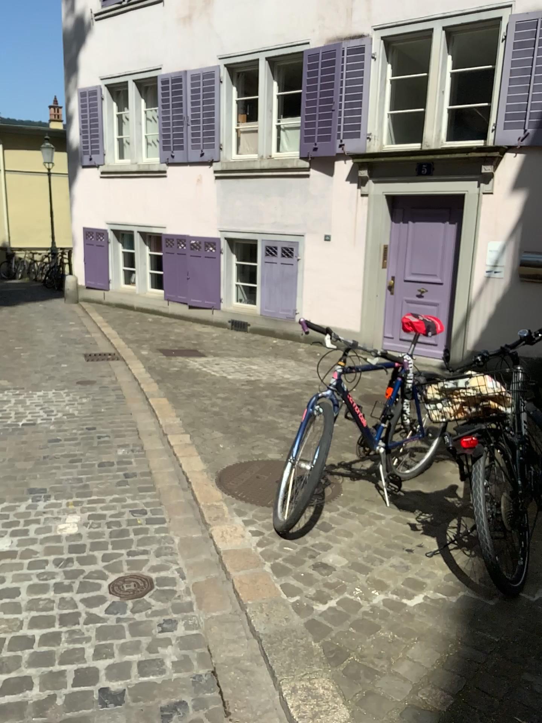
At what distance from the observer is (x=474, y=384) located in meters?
2.55

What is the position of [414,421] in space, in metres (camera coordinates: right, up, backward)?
(0.78, -0.34, -3.31)

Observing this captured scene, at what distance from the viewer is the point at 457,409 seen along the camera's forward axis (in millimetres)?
2498

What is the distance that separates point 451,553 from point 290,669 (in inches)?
45.2

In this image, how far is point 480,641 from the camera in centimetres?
215

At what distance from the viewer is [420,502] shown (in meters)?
3.32

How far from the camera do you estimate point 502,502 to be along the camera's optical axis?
2.48 metres

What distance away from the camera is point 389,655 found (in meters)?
2.02

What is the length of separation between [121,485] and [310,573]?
1.39 metres

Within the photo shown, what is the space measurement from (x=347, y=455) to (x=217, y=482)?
0.91 meters

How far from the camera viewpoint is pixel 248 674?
1.97 metres

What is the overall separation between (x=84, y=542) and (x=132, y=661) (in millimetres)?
876

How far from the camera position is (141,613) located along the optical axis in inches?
89.0

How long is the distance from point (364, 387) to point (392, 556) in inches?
34.1

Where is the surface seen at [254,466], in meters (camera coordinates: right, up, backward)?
(-0.11, -0.65, -3.71)

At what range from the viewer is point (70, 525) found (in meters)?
2.93

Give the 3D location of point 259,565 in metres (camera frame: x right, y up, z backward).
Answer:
(-0.05, -0.87, -2.57)

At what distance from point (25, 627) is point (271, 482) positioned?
159 centimetres
